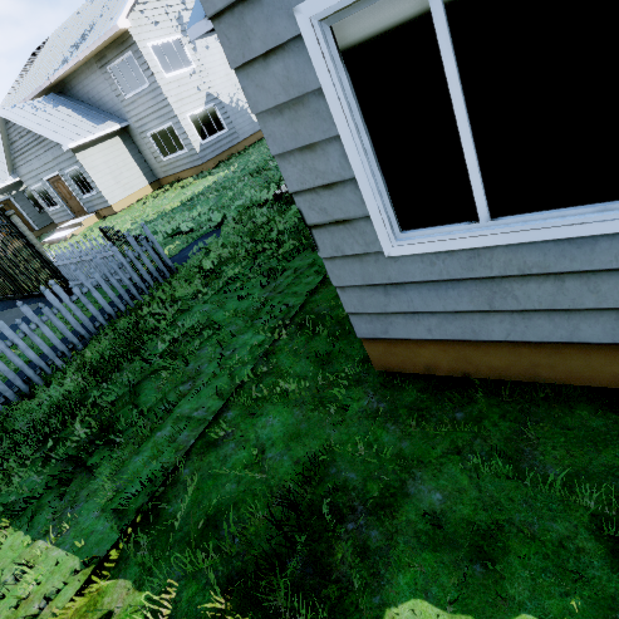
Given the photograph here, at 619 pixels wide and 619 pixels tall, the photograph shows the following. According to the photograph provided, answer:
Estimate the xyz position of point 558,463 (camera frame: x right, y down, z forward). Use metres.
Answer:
(1.41, 0.87, 2.21)

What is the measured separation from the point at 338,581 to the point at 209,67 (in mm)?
22314

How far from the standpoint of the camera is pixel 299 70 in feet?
6.64

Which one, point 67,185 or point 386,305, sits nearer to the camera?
point 386,305

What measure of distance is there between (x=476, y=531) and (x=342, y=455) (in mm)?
1031

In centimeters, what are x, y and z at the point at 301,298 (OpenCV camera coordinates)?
(-8, -15, 508)

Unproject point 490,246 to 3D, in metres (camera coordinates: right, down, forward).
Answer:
(1.00, -0.35, 2.13)

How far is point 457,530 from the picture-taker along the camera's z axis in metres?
2.19

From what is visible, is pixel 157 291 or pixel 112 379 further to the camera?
pixel 157 291

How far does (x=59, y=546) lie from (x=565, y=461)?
3.77 meters

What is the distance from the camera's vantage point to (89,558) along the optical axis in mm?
3094

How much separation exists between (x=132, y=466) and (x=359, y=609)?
2.55 metres

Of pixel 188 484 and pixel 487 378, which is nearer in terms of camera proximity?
pixel 487 378

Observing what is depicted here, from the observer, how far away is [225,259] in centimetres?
785

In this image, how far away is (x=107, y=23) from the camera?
1677 cm

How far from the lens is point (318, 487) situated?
2.80m

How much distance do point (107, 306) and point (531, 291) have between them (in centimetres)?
706

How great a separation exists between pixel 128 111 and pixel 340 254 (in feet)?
68.4

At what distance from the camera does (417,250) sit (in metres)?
2.37

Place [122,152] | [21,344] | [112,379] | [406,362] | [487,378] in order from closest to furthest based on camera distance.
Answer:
[487,378] < [406,362] < [112,379] < [21,344] < [122,152]

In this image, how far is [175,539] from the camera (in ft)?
9.88

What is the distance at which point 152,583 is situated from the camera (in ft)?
9.21

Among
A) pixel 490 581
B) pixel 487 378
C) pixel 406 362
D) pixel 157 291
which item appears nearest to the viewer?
pixel 490 581
